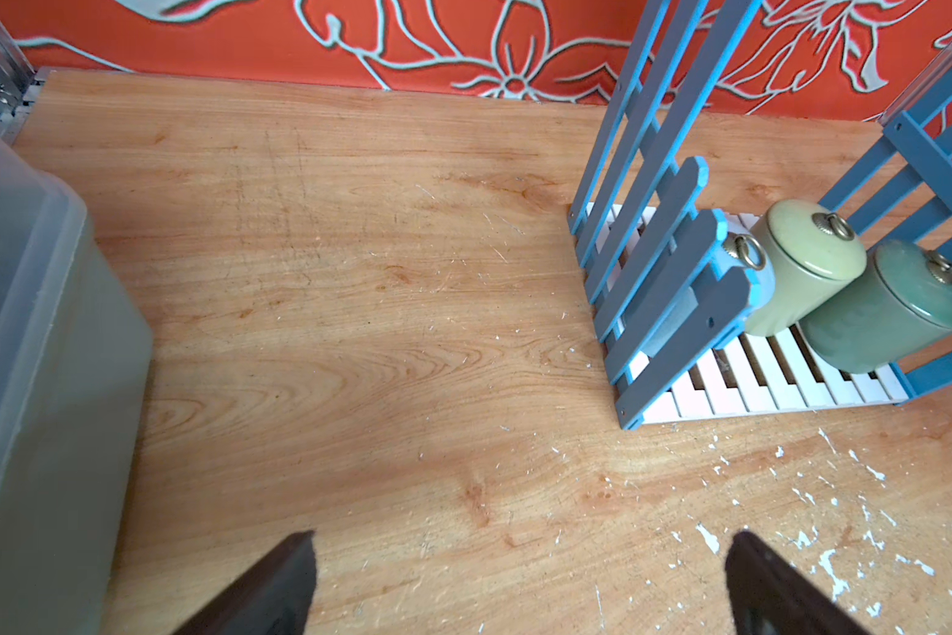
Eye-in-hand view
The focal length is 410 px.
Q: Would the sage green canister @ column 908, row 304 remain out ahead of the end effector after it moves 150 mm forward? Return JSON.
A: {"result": true}
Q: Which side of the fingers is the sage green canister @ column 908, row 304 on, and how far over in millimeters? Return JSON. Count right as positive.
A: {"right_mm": 288}
